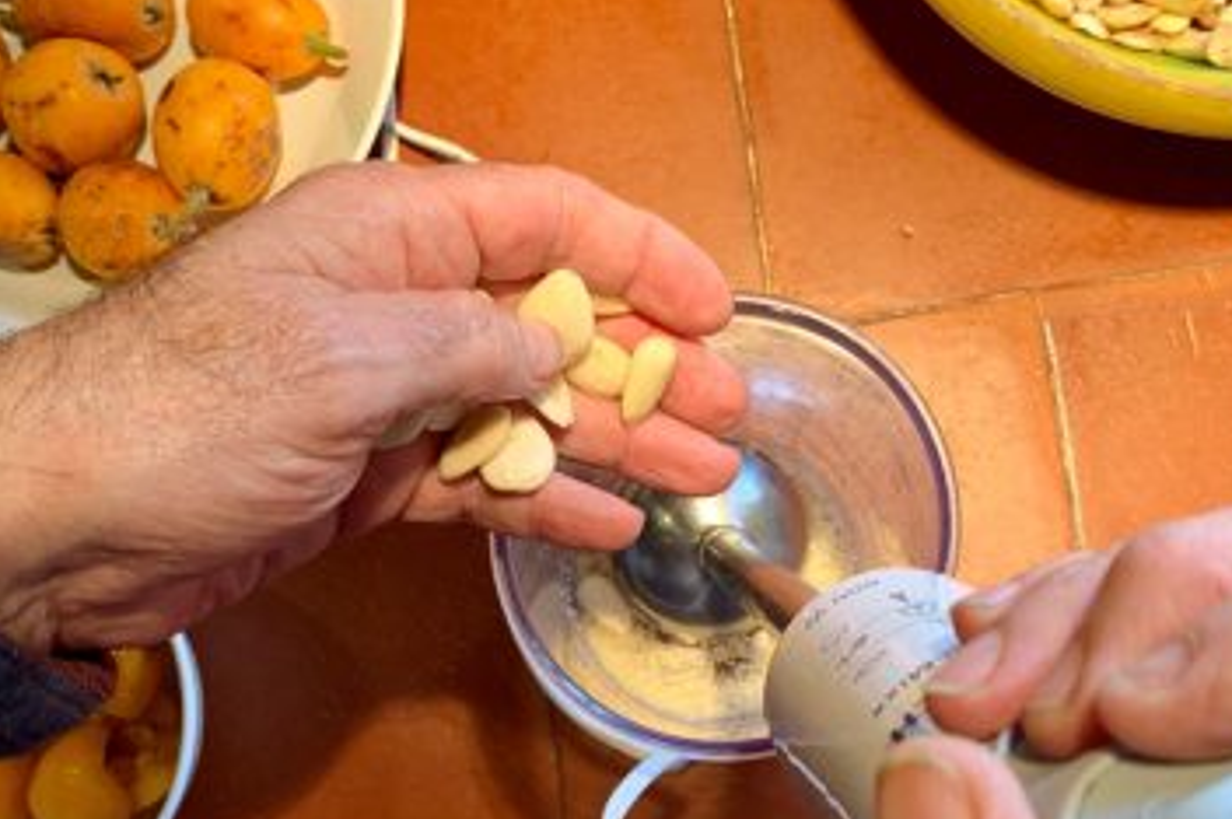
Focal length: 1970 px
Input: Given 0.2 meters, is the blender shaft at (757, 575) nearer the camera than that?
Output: no
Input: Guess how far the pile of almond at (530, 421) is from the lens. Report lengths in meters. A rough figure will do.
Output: 0.45 meters or so.
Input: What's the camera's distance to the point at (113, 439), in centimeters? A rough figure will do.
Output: The camera is 38 centimeters from the point at (113, 439).
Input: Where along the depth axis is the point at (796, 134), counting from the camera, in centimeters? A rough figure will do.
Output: 53 centimeters, roughly.
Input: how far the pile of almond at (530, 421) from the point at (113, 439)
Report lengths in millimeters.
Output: That's roughly 103 millimeters.
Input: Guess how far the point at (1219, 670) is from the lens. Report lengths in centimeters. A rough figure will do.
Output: I'd estimate 27 centimeters.
